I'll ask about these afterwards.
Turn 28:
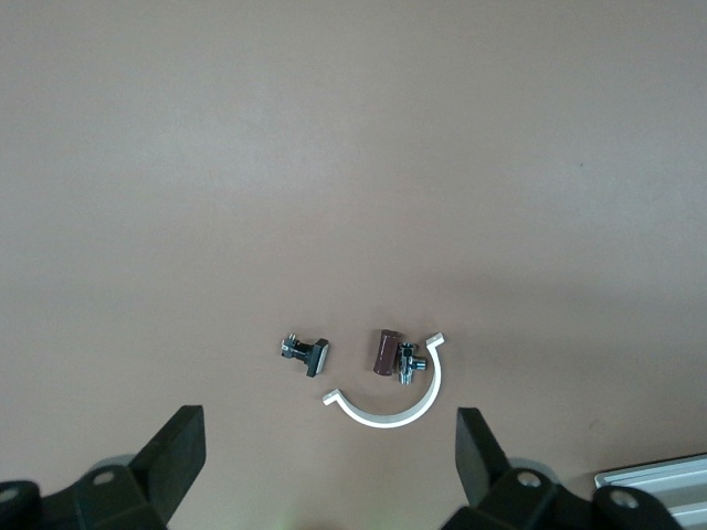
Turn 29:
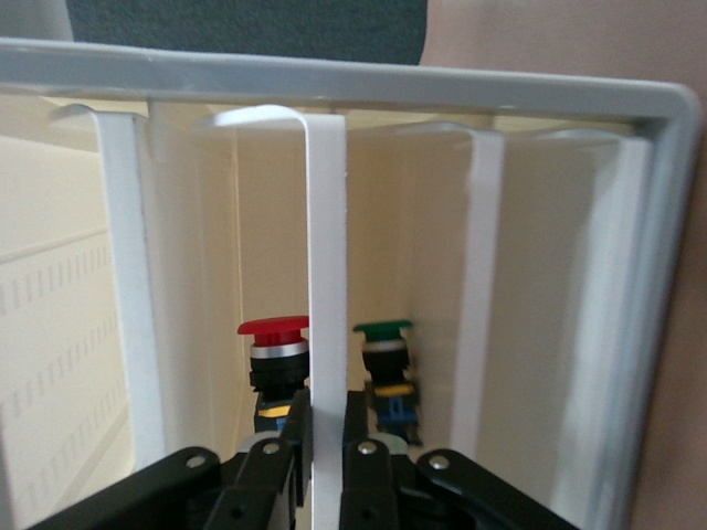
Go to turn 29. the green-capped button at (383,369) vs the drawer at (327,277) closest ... the drawer
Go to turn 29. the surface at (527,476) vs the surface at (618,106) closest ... the surface at (618,106)
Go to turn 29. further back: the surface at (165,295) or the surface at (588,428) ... the surface at (588,428)
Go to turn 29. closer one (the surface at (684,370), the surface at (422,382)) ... the surface at (684,370)
